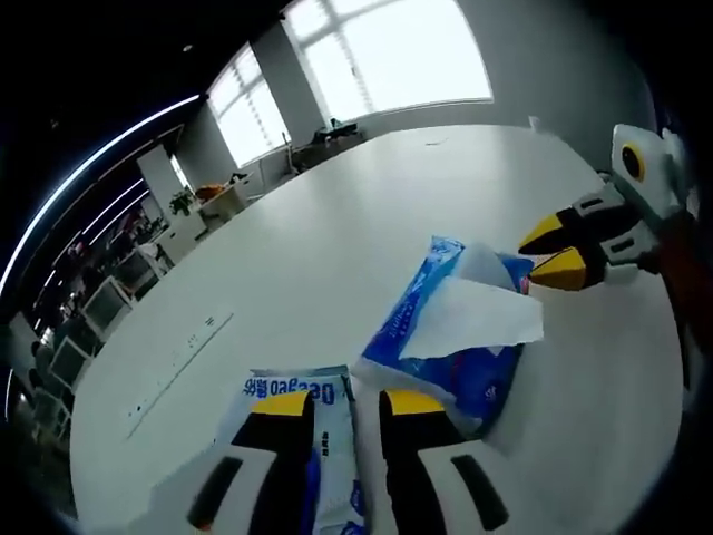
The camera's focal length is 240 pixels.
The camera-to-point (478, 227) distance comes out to 28.9 centimetres.
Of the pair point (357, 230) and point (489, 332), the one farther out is point (357, 230).
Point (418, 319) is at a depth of 12.7 centimetres.
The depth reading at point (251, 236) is 56.4 centimetres.
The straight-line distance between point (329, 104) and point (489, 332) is 290.5 centimetres.
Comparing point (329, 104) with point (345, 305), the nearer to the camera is point (345, 305).
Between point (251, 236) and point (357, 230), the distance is 32.4 centimetres.
